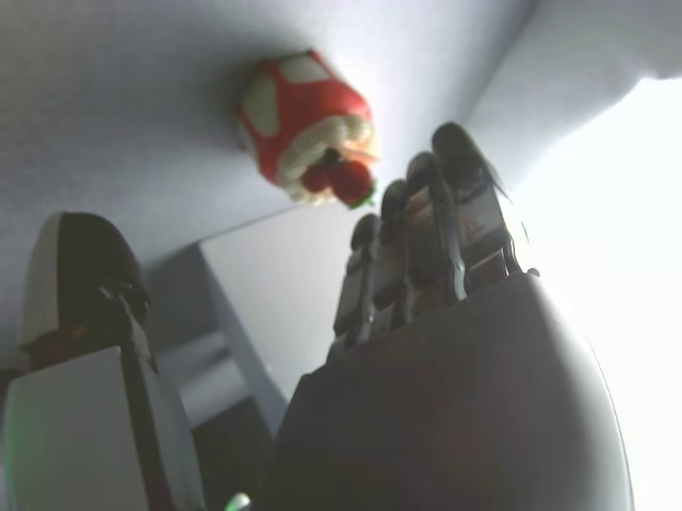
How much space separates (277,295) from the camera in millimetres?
230

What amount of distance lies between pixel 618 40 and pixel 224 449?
0.93 m

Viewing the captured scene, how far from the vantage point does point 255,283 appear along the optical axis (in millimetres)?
230

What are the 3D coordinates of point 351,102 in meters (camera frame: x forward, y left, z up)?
(0.161, 0.006, 0.078)

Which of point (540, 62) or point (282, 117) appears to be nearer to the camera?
point (282, 117)

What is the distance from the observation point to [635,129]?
216mm

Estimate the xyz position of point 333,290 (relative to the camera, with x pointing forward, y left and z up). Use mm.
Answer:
(244, 22, -13)

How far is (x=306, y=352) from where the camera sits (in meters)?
0.22

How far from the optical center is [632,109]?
0.700 ft

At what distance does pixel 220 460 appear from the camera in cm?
78.1

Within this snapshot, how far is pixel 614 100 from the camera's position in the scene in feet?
0.72

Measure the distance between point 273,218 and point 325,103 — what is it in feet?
0.40

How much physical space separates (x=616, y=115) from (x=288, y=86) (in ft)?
0.68

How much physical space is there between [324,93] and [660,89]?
7.67 inches

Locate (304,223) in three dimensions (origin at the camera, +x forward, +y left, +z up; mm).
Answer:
(267, 46, 37)

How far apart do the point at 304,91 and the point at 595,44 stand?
0.19m

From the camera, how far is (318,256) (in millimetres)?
255

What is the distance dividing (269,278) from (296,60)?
0.425ft

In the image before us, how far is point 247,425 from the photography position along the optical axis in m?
0.83

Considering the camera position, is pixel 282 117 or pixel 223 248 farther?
pixel 223 248
